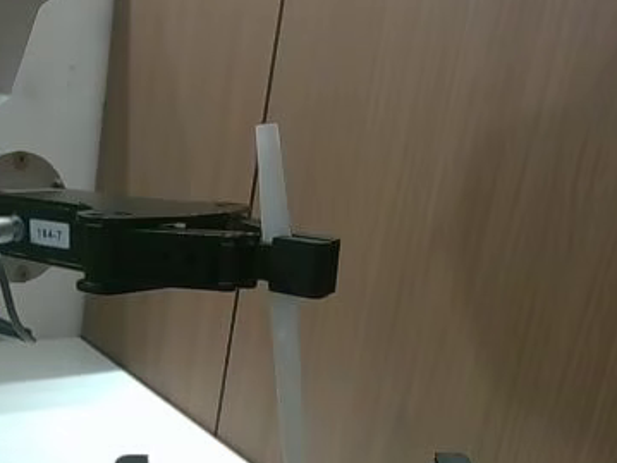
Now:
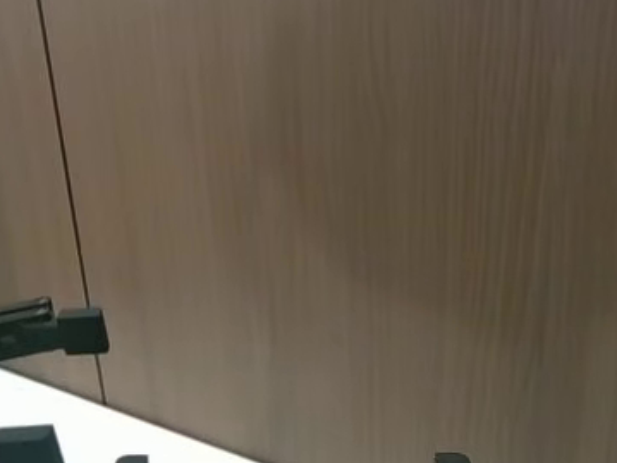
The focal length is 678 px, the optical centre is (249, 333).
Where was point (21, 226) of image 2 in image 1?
hidden
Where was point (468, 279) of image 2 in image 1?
[616, 417]
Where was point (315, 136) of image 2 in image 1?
[497, 241]
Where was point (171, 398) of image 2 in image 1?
[279, 449]
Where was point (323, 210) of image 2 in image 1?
[485, 312]
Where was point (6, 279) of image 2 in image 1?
[161, 297]
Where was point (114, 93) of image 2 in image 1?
[316, 158]
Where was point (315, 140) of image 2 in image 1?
[496, 245]
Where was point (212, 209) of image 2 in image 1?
[376, 283]
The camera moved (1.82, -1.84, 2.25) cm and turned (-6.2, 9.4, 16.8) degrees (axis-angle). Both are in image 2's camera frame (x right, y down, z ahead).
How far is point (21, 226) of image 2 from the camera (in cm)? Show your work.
Same point in image 1: hidden, so can't triangulate
Depth ~ 72.3 cm
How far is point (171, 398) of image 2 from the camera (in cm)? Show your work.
Same point in image 1: (279, 449)
Lens distortion: small
Without the rotation = (279, 449) rotated by (6.2, -9.4, -16.8) degrees = (191, 378)
Parallax in x = 191 - 171 = 20 px
Pixels from centre = 191 - 249 = -58 px
Depth = (focal length * move right - pixels from centre * move ahead) / parallax = (678 * 1.82 - (-58) * 2.25) / 20 = (1233.96 - (-130.5)) / 20 = 1364.46 / 20 = 68.2 cm
